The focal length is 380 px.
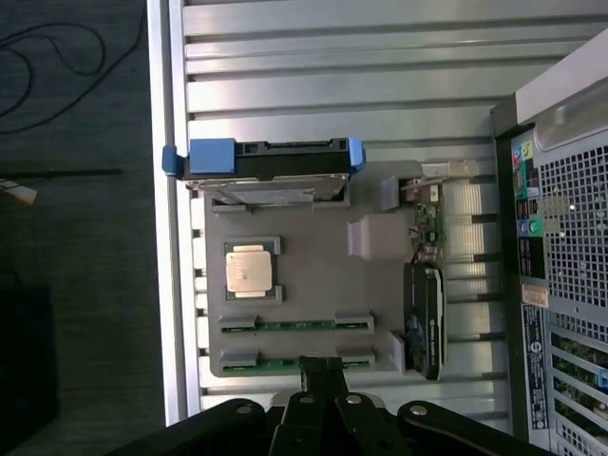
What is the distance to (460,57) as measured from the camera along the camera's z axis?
0.38m

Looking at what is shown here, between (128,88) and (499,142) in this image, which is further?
(128,88)

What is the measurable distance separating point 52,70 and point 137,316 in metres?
0.89

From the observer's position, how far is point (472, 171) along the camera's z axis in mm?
252

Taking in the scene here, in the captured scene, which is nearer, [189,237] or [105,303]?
[189,237]

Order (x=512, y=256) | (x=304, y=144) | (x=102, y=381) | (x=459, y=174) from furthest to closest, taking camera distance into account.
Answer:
1. (x=102, y=381)
2. (x=512, y=256)
3. (x=459, y=174)
4. (x=304, y=144)

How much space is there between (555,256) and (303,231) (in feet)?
0.71

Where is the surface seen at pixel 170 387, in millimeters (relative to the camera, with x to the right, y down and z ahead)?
(-134, 156, 376)

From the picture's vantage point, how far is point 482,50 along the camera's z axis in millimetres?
380

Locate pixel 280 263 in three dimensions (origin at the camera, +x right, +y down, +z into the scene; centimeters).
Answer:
(-2.2, 3.1, 36.8)

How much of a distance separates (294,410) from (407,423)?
3.0cm

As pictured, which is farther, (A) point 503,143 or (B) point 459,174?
(A) point 503,143

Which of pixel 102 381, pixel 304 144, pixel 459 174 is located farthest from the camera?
pixel 102 381

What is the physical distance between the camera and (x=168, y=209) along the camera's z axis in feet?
1.24

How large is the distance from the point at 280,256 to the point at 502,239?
0.21 meters

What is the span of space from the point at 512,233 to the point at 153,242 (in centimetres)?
110.8

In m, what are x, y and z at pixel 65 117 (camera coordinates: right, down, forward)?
(-0.806, -0.390, 1.252)

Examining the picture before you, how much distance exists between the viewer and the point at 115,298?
3.998 feet

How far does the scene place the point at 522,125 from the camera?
32.5 cm

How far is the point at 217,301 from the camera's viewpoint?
0.37 m

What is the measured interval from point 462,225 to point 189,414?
33.5cm

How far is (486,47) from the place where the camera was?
1.246 ft

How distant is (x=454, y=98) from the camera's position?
0.38 metres
